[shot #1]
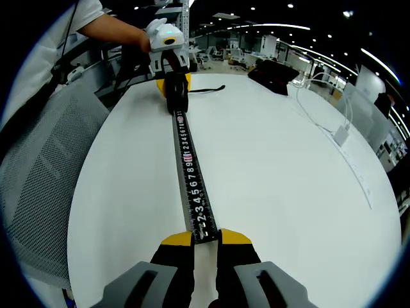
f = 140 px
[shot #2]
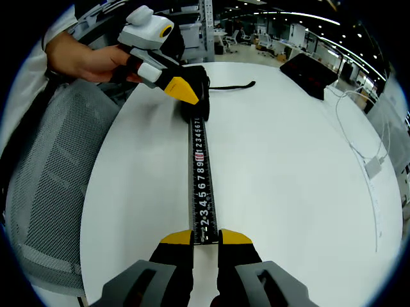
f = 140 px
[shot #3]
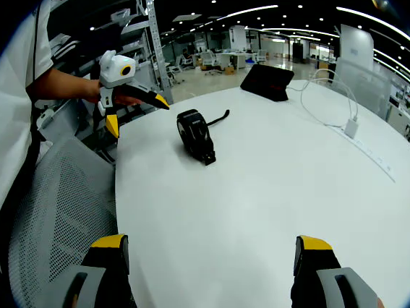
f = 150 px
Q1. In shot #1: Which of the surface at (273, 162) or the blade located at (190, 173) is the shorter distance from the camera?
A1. the blade located at (190, 173)

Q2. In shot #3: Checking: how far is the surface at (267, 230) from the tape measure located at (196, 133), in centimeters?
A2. 19.8 centimeters

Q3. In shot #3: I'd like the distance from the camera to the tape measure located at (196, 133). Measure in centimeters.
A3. 27.4 centimeters

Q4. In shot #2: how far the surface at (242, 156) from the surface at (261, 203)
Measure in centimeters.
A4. 7.0 centimeters

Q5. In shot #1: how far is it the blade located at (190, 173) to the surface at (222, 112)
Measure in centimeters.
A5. 18.1 centimeters

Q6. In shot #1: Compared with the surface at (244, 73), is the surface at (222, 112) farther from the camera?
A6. nope

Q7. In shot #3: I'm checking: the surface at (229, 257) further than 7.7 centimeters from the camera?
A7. yep

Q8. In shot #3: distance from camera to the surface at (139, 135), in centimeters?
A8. 43.7 centimeters

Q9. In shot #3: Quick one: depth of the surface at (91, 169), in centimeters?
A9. 26.0 centimeters

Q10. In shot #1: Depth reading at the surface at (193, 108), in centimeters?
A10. 28.6 centimeters

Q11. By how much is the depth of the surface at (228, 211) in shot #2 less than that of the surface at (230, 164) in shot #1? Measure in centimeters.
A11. 4.0 centimeters

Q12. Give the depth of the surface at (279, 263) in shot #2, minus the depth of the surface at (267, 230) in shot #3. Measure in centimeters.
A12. -6.7 centimeters

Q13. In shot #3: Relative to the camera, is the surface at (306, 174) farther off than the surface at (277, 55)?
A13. nope

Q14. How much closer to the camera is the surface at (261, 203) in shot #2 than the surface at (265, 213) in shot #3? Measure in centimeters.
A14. 4.7 centimeters

